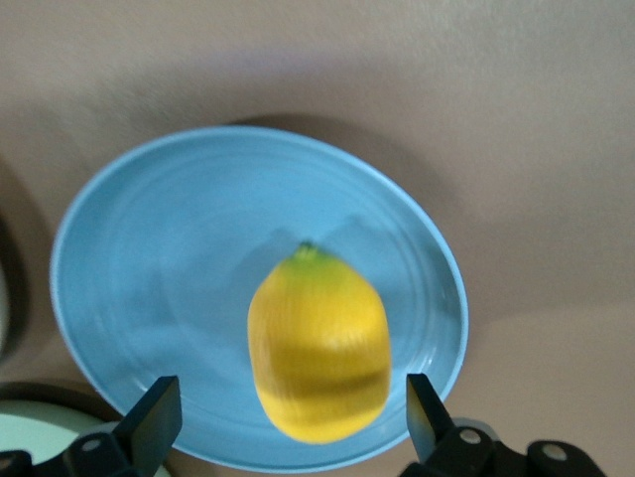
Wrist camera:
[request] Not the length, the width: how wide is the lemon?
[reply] roughly 5.5cm
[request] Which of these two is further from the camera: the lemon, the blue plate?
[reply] the blue plate
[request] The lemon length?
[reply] roughly 8.7cm
